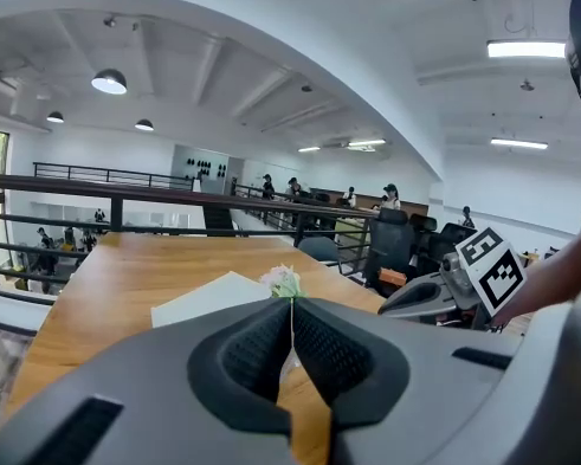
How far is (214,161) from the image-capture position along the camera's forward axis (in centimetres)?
562.9

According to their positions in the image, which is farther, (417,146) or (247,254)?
(417,146)

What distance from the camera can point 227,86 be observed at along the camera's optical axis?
3824mm

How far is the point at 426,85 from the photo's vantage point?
86.34 inches

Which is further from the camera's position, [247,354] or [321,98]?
[321,98]

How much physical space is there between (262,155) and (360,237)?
459.1 centimetres

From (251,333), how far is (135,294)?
55.2cm

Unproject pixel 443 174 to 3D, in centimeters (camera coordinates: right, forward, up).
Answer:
(441.5, 401.9, 155.7)

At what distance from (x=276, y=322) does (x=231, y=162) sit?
21.017ft

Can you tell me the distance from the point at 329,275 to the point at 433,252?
144.0 cm

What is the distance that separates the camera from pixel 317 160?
5.942 m

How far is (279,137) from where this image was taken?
5.808 m

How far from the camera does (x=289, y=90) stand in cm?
369.0

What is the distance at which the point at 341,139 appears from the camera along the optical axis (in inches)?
216.77

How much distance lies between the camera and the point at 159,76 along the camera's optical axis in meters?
2.832

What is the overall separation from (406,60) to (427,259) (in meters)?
3.206

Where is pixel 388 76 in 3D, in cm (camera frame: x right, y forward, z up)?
(140.9, 176.3, 217.6)

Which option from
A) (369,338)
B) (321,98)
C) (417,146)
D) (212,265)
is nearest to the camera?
(369,338)

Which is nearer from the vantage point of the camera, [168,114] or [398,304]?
[398,304]

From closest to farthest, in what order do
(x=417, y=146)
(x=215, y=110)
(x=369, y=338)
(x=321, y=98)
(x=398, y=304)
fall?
(x=369, y=338)
(x=398, y=304)
(x=417, y=146)
(x=321, y=98)
(x=215, y=110)

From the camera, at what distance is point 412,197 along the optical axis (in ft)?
15.536

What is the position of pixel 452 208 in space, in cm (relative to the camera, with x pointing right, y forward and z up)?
(456.8, 396.6, 54.3)

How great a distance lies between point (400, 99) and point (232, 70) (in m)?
3.749
